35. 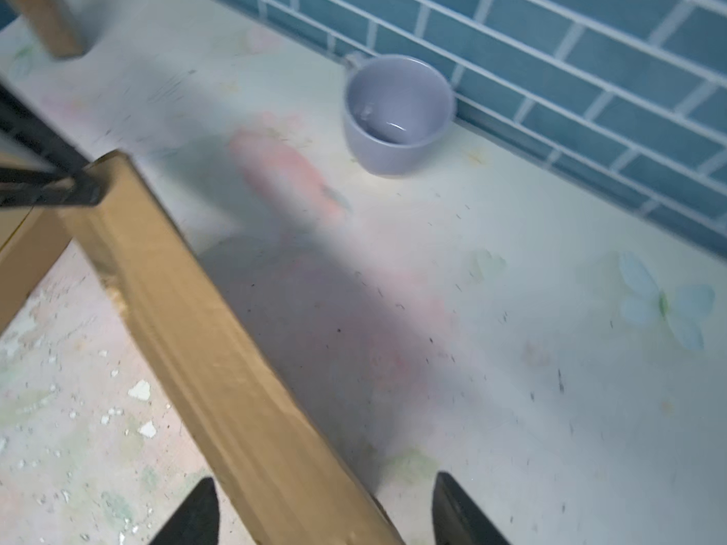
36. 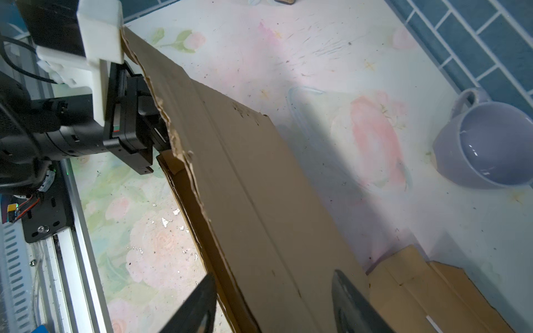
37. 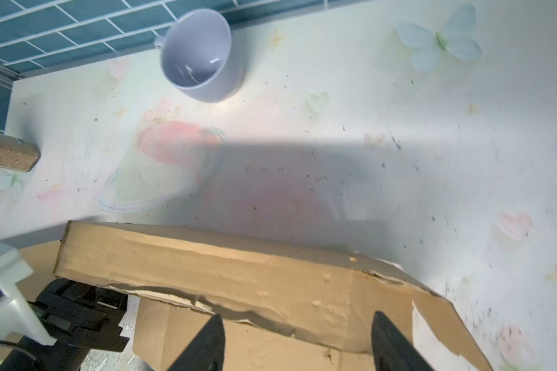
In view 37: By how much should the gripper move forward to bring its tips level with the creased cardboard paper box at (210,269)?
74 millimeters ahead.

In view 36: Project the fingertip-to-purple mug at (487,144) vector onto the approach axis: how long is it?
Something like 233 millimeters.

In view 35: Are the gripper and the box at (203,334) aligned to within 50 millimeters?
nope

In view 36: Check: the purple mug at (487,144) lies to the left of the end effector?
nope

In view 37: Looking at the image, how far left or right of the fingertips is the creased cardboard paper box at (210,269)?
Should be 64 millimeters left.

